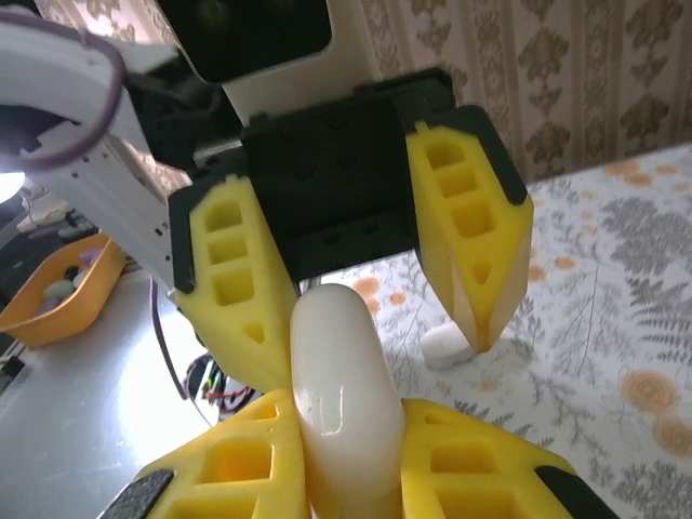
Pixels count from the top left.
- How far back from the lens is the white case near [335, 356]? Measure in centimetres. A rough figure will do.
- 8cm.
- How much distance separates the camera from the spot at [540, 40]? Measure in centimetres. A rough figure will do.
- Estimated at 59cm.
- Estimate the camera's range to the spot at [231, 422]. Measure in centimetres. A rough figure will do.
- Somewhere near 8cm.
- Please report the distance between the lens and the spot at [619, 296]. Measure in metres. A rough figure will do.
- Depth: 0.44m.
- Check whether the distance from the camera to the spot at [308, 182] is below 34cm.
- Yep
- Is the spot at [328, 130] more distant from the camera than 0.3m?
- Nope
